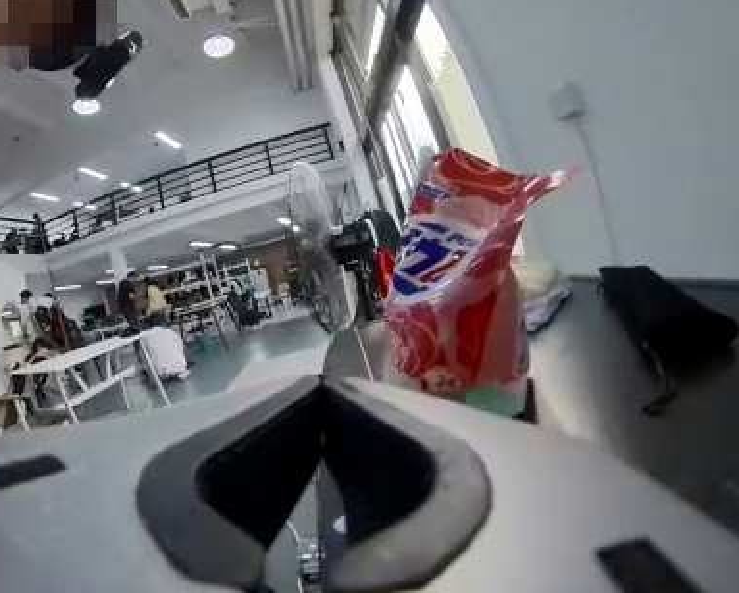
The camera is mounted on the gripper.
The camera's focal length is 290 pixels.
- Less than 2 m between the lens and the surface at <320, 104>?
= no
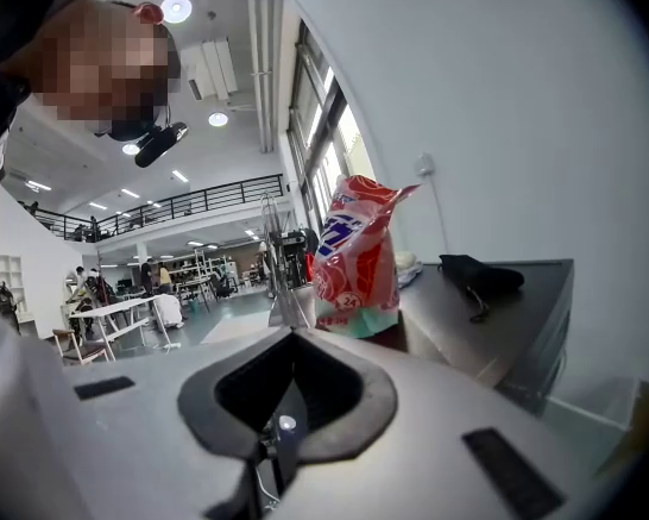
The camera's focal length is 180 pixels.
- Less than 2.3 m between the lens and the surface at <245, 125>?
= no
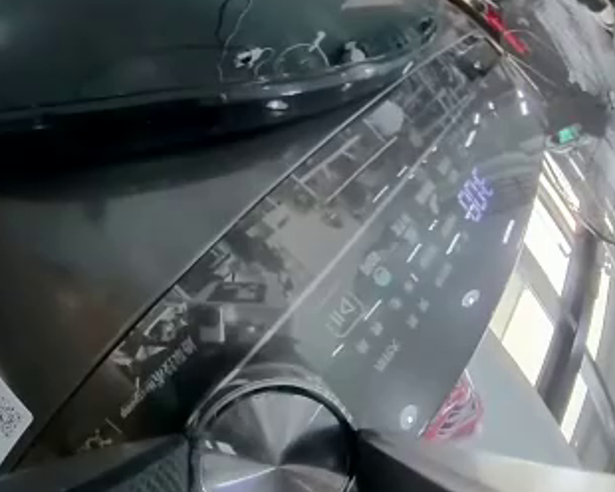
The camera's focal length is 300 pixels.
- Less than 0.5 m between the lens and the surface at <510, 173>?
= yes
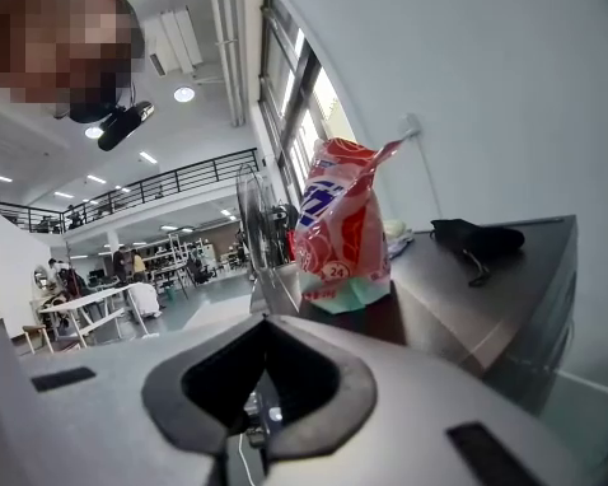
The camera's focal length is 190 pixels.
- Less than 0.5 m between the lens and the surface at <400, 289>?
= yes
